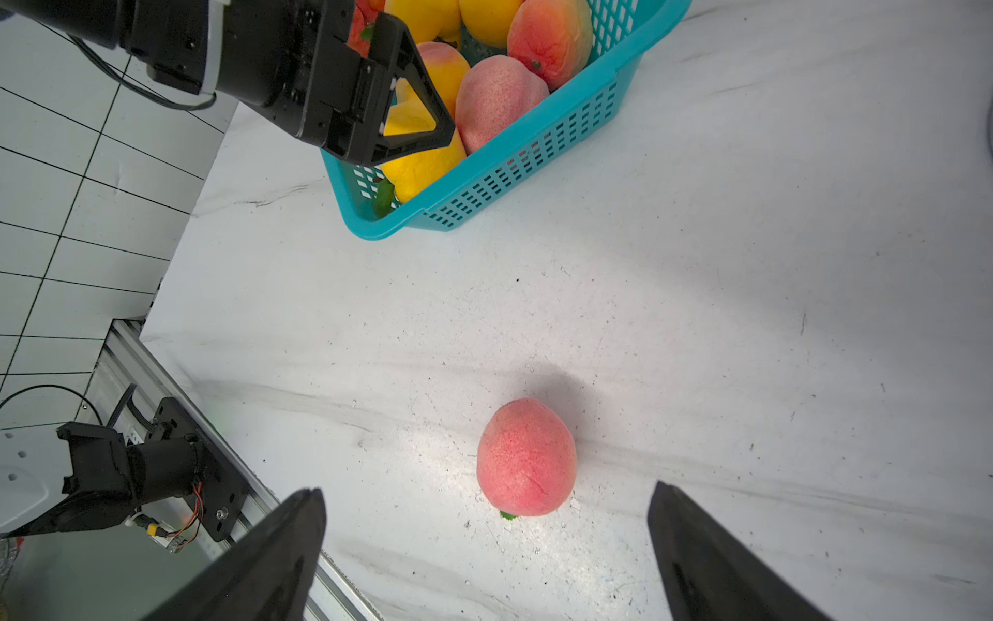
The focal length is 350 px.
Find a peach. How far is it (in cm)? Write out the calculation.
Position in the image: (525, 456)
Edge pixels: (477, 457), (576, 457)
Apparent size = 576 − 477 = 99 px
Physical size ≈ 6.8 cm
Distance from the camera = focal length × physical size / apparent size = 350 × 6.8 / 99 = 24.0 cm
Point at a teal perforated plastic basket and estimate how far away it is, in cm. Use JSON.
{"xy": [539, 126], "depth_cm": 21.6}
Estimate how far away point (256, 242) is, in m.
0.46
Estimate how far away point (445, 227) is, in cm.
33.1
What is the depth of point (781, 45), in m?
0.26
